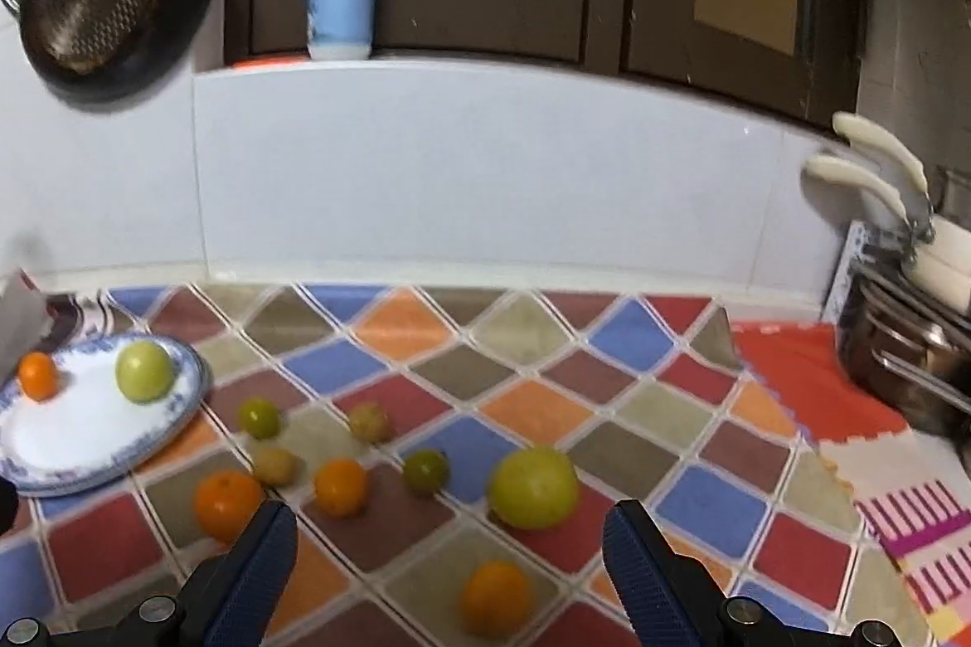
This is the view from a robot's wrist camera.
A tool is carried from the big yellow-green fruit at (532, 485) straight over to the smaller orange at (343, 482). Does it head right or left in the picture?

Left

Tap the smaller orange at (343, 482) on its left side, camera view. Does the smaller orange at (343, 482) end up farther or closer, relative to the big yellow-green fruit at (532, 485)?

Closer

